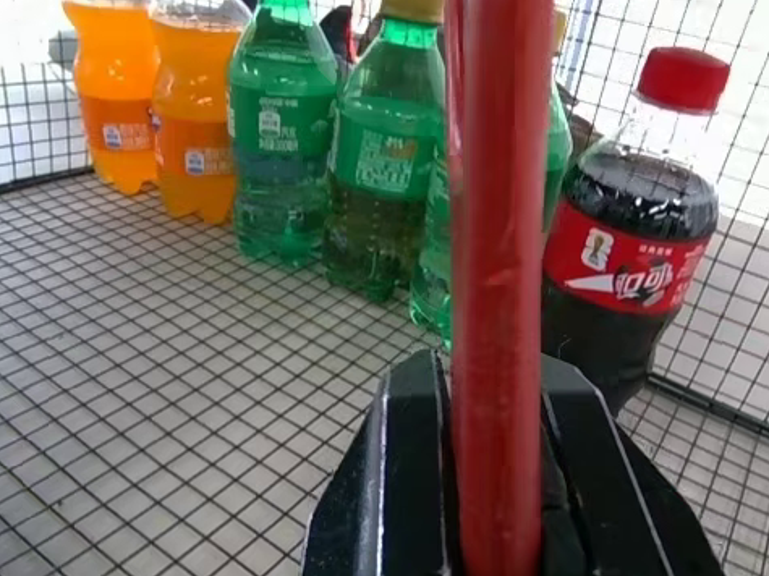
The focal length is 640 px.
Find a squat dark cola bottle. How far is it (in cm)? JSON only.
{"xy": [635, 214], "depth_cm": 23.3}
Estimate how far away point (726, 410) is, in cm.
31.9
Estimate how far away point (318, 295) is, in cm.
36.0
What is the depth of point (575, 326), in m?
0.263
